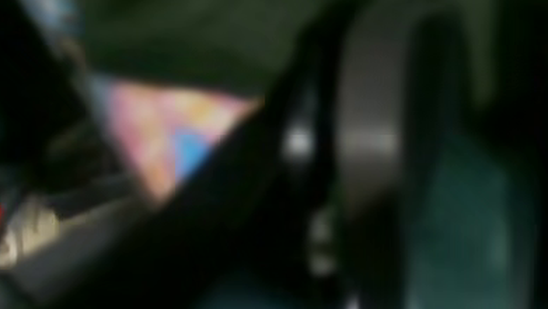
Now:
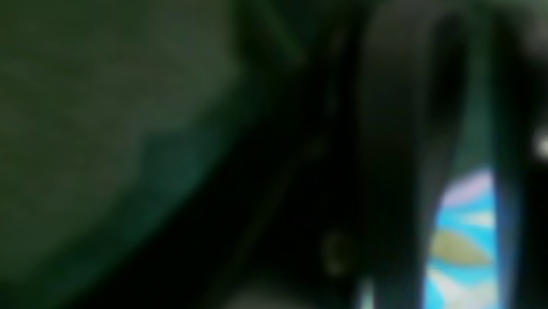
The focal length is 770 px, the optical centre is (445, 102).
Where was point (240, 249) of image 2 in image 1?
on the gripper
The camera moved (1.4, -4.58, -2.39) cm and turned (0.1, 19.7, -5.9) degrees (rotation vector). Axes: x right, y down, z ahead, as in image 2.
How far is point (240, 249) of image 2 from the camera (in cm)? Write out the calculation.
Match in image 1: it moves with the camera, so can't triangulate
Depth ≈ 7.2 cm
